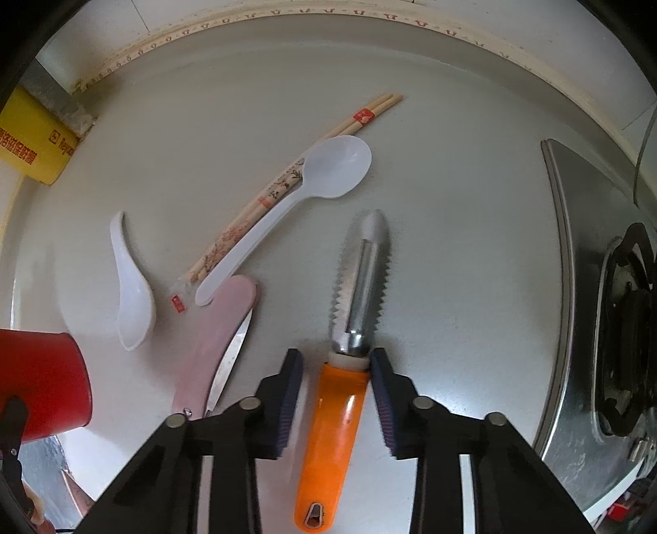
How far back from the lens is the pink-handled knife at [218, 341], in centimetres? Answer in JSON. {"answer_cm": 12.1}
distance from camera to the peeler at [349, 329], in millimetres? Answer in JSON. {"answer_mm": 114}
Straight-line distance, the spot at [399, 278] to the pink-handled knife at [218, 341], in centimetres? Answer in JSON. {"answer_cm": 10.1}
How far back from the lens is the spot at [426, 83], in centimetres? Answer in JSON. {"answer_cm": 14.8}
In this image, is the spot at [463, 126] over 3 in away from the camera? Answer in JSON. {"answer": true}
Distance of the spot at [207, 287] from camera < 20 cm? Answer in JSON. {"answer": true}
